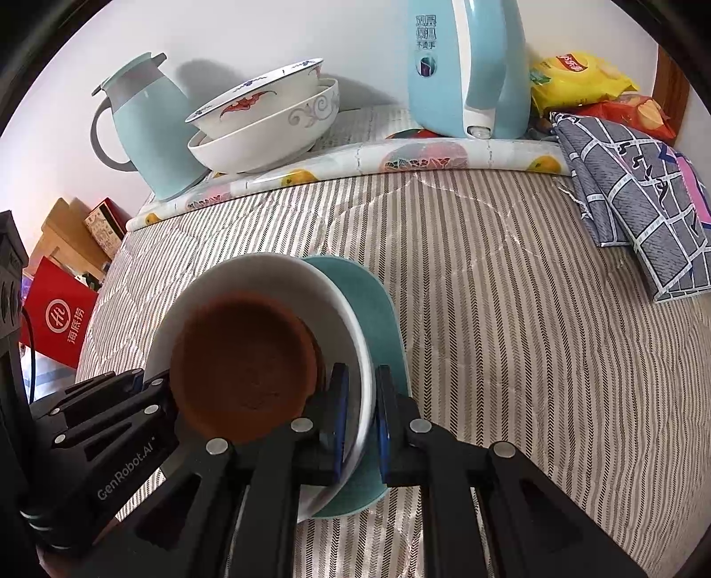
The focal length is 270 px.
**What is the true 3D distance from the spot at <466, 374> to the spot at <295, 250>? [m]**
That's roughly 0.164 m.

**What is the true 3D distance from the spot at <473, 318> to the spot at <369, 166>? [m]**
That's roughly 0.167 m.

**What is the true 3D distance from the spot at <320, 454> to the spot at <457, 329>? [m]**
That's roughly 0.123 m.

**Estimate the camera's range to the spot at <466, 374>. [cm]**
It's 15.2 cm away.

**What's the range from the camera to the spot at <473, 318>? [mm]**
It's about 167 mm away.

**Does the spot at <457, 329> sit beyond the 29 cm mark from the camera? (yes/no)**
no

